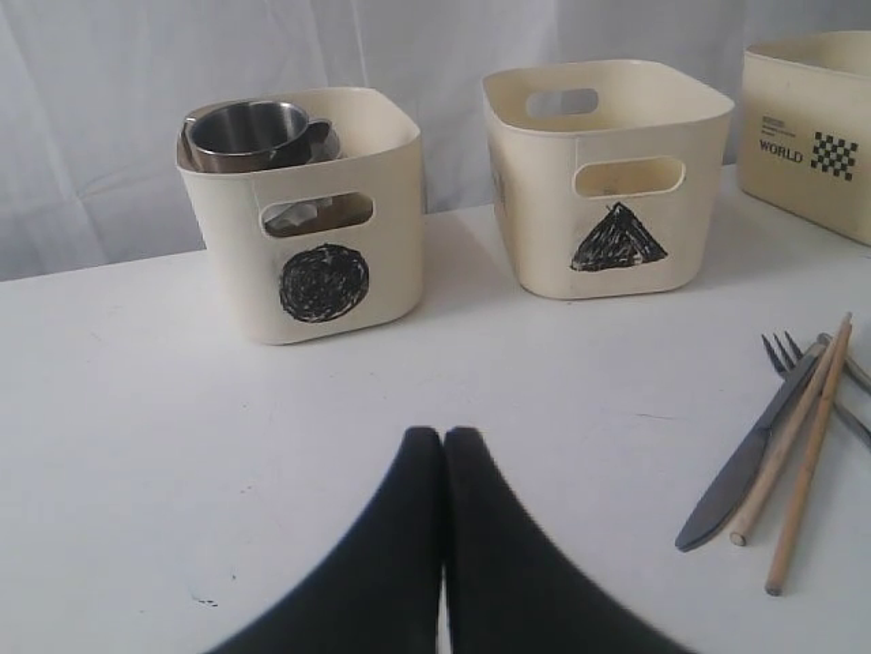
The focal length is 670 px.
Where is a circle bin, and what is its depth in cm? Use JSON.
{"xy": [320, 233], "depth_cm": 47.4}
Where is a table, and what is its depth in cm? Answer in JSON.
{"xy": [204, 451], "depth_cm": 42.1}
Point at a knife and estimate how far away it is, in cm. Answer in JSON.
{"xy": [742, 474], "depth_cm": 36.7}
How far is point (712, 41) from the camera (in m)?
0.77
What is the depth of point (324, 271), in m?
0.49
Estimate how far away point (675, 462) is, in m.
0.38
